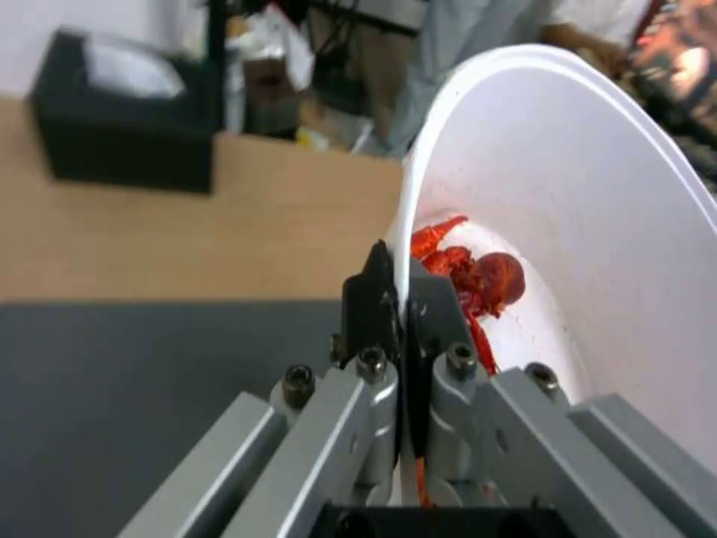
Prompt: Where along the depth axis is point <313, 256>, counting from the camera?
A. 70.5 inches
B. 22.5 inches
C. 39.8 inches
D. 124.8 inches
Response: B.

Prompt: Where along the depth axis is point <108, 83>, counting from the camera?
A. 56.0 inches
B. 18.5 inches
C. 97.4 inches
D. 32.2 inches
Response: B.

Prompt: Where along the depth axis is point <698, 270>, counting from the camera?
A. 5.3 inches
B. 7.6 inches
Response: B.

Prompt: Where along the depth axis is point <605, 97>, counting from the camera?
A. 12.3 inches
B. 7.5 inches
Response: B.

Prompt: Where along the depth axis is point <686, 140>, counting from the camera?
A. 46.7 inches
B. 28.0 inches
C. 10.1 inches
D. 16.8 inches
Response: A.

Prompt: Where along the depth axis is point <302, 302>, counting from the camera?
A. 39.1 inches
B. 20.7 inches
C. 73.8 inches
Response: B.

